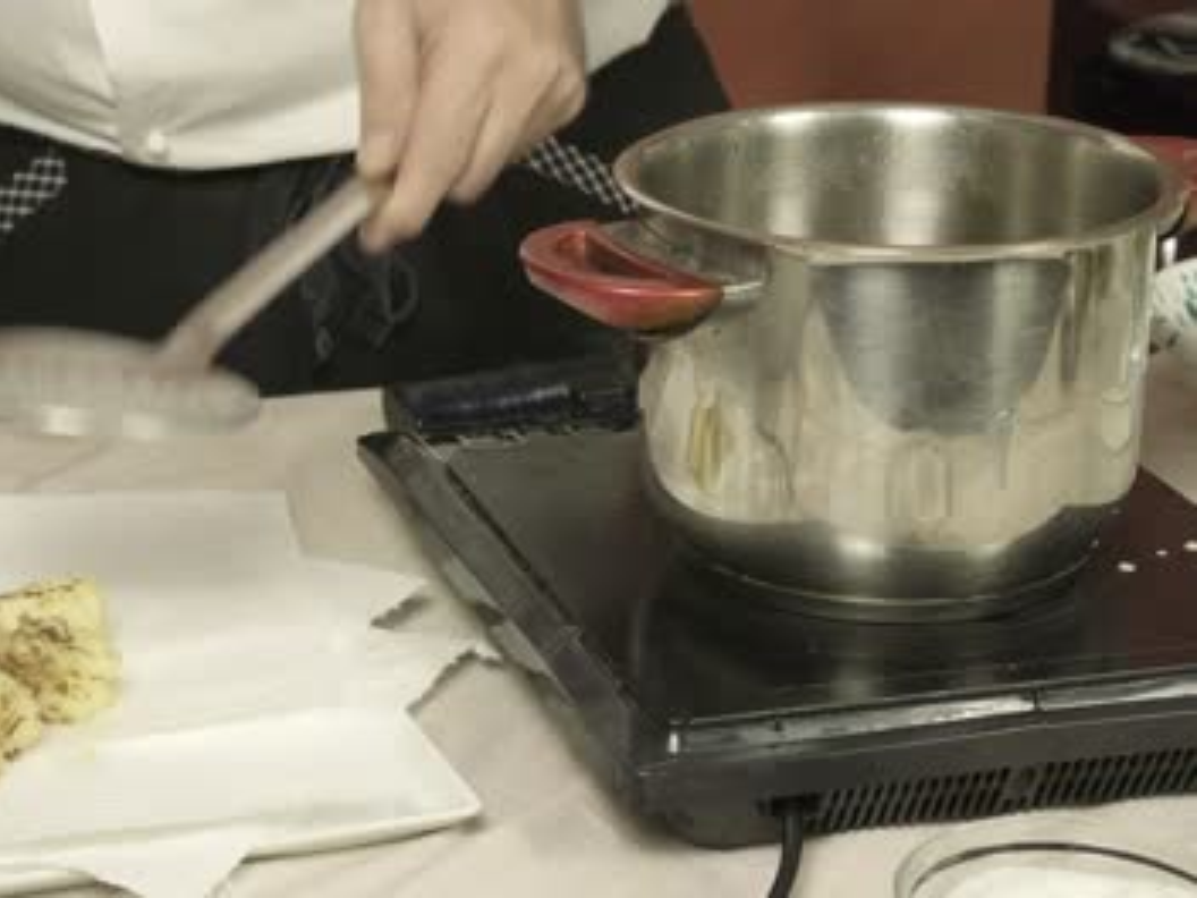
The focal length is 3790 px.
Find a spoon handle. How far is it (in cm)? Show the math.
Position in the image: (263, 277)
Endpoints: (161, 365), (372, 185)
Size in pixels = sqrt((372 - 161)^2 + (365 - 185)^2) = 277 px
True size: about 12.4 cm
Depth = focal length * true size / size in pixels = 3790 * 12.4 / 277 = 169.7 cm
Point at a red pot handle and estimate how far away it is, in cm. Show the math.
Position in the image: (613, 280)
Endpoints: (521, 250), (709, 311)
Size in pixels = sqrt((709 - 521)^2 + (311 - 250)^2) = 198 px
True size: about 8.2 cm
Depth = focal length * true size / size in pixels = 3790 * 8.2 / 198 = 157.0 cm
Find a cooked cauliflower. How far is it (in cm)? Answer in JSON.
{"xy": [11, 675], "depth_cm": 162.3}
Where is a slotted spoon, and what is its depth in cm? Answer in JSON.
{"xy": [124, 362], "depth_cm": 166.6}
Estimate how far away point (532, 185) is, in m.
2.28
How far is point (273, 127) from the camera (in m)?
2.20
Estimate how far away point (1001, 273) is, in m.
1.53
